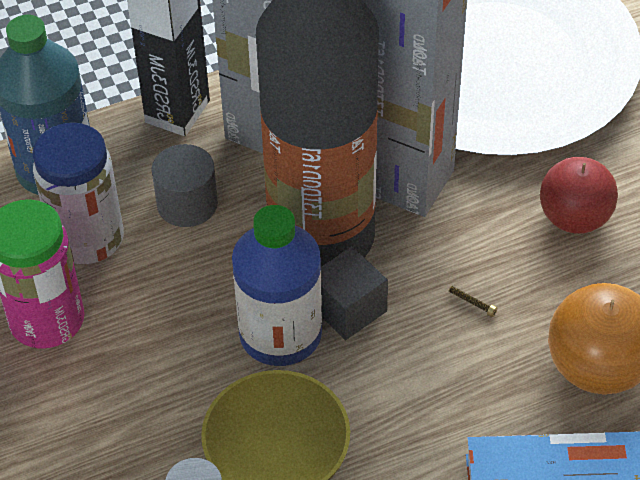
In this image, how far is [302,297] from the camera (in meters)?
1.196

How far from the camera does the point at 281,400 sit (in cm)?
122.7

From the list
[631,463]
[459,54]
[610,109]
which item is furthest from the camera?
[610,109]

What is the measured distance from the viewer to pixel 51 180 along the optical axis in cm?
123.8

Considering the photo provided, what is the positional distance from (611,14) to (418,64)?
325 millimetres

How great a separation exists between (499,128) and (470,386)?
260 mm

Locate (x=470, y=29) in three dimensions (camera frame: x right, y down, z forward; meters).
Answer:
(0.137, -0.192, 1.474)

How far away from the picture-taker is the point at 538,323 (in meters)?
1.279

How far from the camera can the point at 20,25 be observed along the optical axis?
4.129 feet

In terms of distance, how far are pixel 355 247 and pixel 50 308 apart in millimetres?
248

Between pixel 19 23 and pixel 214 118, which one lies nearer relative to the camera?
pixel 19 23

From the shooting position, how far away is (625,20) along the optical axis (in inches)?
57.26

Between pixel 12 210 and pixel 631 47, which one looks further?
pixel 631 47

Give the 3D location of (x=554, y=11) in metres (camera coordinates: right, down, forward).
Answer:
(0.215, -0.209, 1.483)

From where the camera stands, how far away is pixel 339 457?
1.184 meters

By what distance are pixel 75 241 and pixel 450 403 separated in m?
0.324

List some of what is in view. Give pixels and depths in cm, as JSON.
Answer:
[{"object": "bolt", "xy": [474, 301], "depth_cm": 128.5}, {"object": "jar", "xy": [80, 189], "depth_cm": 124.4}]

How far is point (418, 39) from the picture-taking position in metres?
1.189
